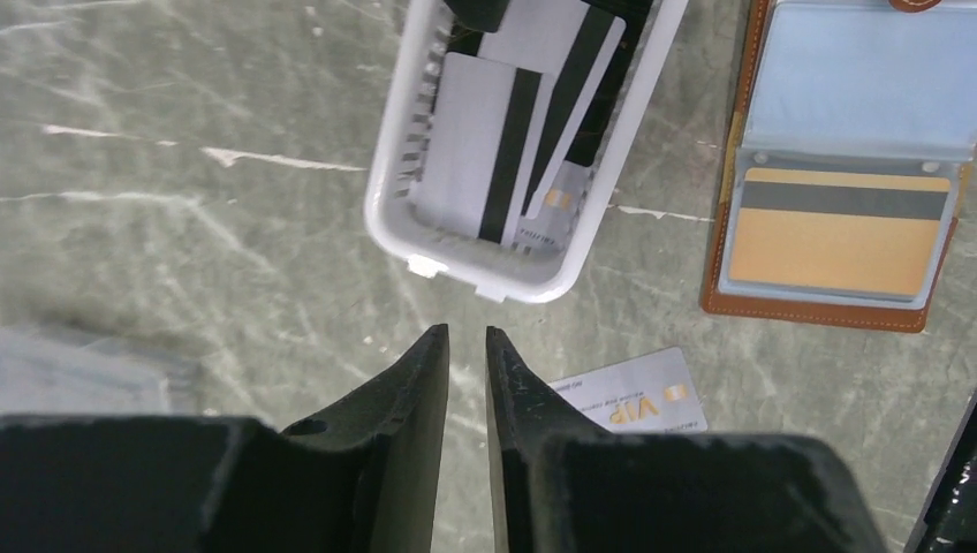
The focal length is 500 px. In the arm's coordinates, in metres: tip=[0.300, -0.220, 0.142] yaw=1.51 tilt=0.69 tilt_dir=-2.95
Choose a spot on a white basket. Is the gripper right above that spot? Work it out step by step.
White basket: at (517, 273)
Spot straight below the gripper: (514, 274)
Error right in the picture ~ 0.001 m
Error up in the picture ~ -0.001 m
Picture right, in the arm's axes = (cos(yaw), sin(yaw)) = (cos(1.51), sin(1.51)) = (0.061, 0.998)
Picture up, in the arm's axes = (-sin(yaw), cos(yaw)) = (-0.998, 0.061)
Move = error right * picture right + error up * picture up = 0.001 * (0.061, 0.998) + (-0.001) * (-0.998, 0.061) = (0.001, 0.001) m
Goal = tip + move = (0.300, -0.220) + (0.001, 0.001) = (0.301, -0.219) m
Distance to move = sqrt(0.001**2 + 0.001**2) = 0.001 m
Lined up (within 0.02 m)? 0.001 < 0.02, so yes
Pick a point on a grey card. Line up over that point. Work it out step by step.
Grey card: at (636, 396)
Spot straight below the gripper: (514, 274)
Error right in the picture ~ 0.066 m
Error up in the picture ~ -0.075 m
Picture right, in the arm's axes = (cos(yaw), sin(yaw)) = (cos(1.51), sin(1.51)) = (0.061, 0.998)
Picture up, in the arm's axes = (-sin(yaw), cos(yaw)) = (-0.998, 0.061)
Move = error right * picture right + error up * picture up = 0.066 * (0.061, 0.998) + (-0.075) * (-0.998, 0.061) = (0.079, 0.061) m
Goal = tip + move = (0.300, -0.220) + (0.079, 0.061) = (0.379, -0.159) m
Distance to move = sqrt(0.079**2 + 0.061**2) = 0.100 m
Lined up to begin with (within 0.02 m)? 0.100 >= 0.02, so no
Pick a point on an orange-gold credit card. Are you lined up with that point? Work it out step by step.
Orange-gold credit card: at (835, 230)
Spot straight below the gripper: (514, 274)
Error right in the picture ~ 0.148 m
Error up in the picture ~ 0.024 m
Picture right, in the arm's axes = (cos(yaw), sin(yaw)) = (cos(1.51), sin(1.51)) = (0.061, 0.998)
Picture up, in the arm's axes = (-sin(yaw), cos(yaw)) = (-0.998, 0.061)
Move = error right * picture right + error up * picture up = 0.148 * (0.061, 0.998) + 0.024 * (-0.998, 0.061) = (-0.015, 0.149) m
Goal = tip + move = (0.300, -0.220) + (-0.015, 0.149) = (0.285, -0.071) m
Distance to move = sqrt((-0.015)**2 + 0.149**2) = 0.150 m
Lined up (within 0.02 m)? 0.150 >= 0.02, so no
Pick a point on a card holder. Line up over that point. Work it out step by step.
Card holder: at (846, 173)
Spot straight below the gripper: (514, 274)
Error right in the picture ~ 0.148 m
Error up in the picture ~ 0.050 m
Picture right, in the arm's axes = (cos(yaw), sin(yaw)) = (cos(1.51), sin(1.51)) = (0.061, 0.998)
Picture up, in the arm's axes = (-sin(yaw), cos(yaw)) = (-0.998, 0.061)
Move = error right * picture right + error up * picture up = 0.148 * (0.061, 0.998) + 0.050 * (-0.998, 0.061) = (-0.041, 0.151) m
Goal = tip + move = (0.300, -0.220) + (-0.041, 0.151) = (0.259, -0.069) m
Distance to move = sqrt((-0.041)**2 + 0.151**2) = 0.156 m
Lined up to begin with (within 0.02 m)? 0.156 >= 0.02, so no
